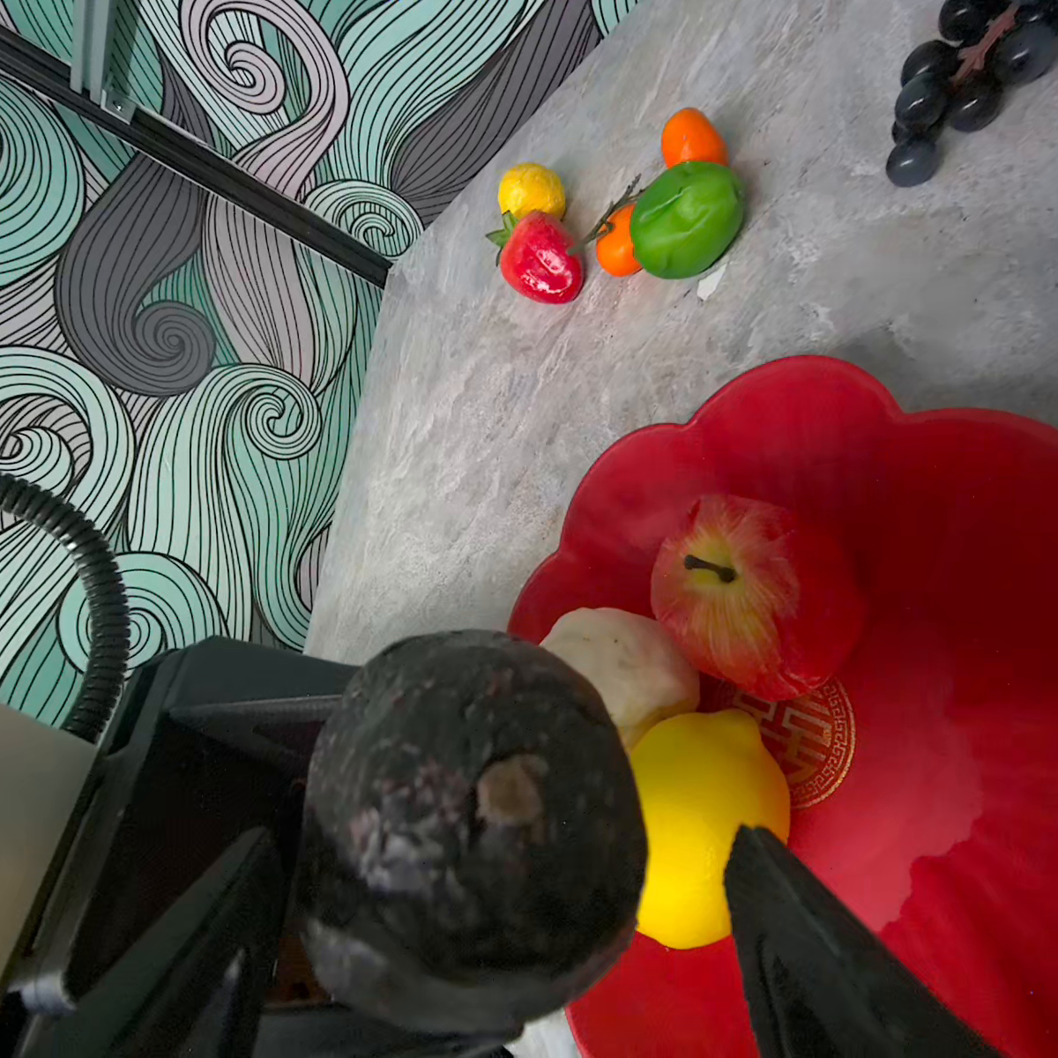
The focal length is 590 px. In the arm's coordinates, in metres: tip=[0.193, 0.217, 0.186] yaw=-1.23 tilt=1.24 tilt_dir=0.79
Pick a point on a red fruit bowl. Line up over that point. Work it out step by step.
Red fruit bowl: at (1025, 821)
Where the gripper would land: (494, 860)
Offset right in the picture: about 0.031 m
Offset up in the picture: about 0.012 m
Picture right, in the arm's axes = (cos(yaw), sin(yaw)) = (cos(-1.23), sin(-1.23)) = (0.334, -0.942)
Picture up, in the arm's axes = (-sin(yaw), cos(yaw)) = (0.942, 0.334)
Move = offset right * picture right + offset up * picture up = 0.031 * (0.334, -0.942) + 0.012 * (0.942, 0.334) = (0.022, -0.025) m
Goal = tip + move = (0.193, 0.217) + (0.022, -0.025) = (0.215, 0.192) m
Distance to move = sqrt(0.022^2 + (-0.025)^2) = 0.033 m
Lined up to begin with (within 0.02 m)? 0.033 >= 0.02, so no
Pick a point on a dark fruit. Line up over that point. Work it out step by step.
Dark fruit: at (473, 846)
Where the gripper would land: (494, 860)
Offset right in the picture: about 0.026 m, ignoring height (the point only appears left of the landing spot because of the viewpoint)
Offset up in the picture: about -0.001 m
Picture right, in the arm's axes = (cos(yaw), sin(yaw)) = (cos(-1.23), sin(-1.23)) = (0.334, -0.942)
Picture up, in the arm's axes = (-sin(yaw), cos(yaw)) = (0.942, 0.334)
Move = offset right * picture right + offset up * picture up = 0.026 * (0.334, -0.942) + (-0.001) * (0.942, 0.334) = (0.008, -0.025) m
Goal = tip + move = (0.193, 0.217) + (0.008, -0.025) = (0.201, 0.192) m
Distance to move = sqrt(0.008^2 + (-0.025)^2) = 0.026 m
Lined up to begin with (within 0.02 m)? 0.026 >= 0.02, so no
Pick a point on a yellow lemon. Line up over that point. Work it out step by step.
Yellow lemon: at (708, 773)
Where the gripper would land: (494, 860)
Offset right in the picture: about -0.040 m, ignoring height (the point only appears right of the landing spot because of the viewpoint)
Offset up in the picture: about 0.030 m
Picture right, in the arm's axes = (cos(yaw), sin(yaw)) = (cos(-1.23), sin(-1.23)) = (0.334, -0.942)
Picture up, in the arm's axes = (-sin(yaw), cos(yaw)) = (0.942, 0.334)
Move = offset right * picture right + offset up * picture up = -0.040 * (0.334, -0.942) + 0.030 * (0.942, 0.334) = (0.015, 0.048) m
Goal = tip + move = (0.193, 0.217) + (0.015, 0.048) = (0.208, 0.265) m
Distance to move = sqrt(0.015^2 + 0.048^2) = 0.050 m
Lined up to begin with (within 0.02 m)? 0.050 >= 0.02, so no
